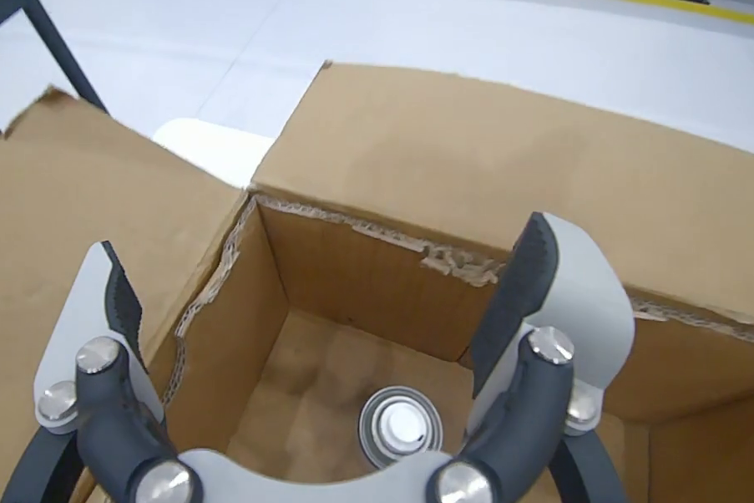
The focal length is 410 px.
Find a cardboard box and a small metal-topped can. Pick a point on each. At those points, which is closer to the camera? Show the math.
Cardboard box: pixel (347, 278), depth ≈ 27.6 cm
Small metal-topped can: pixel (399, 422), depth ≈ 20.7 cm
Comparison: 20.7 < 27.6
Closer: small metal-topped can
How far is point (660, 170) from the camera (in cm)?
22.6
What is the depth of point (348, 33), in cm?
166.1
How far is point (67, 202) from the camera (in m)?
0.20
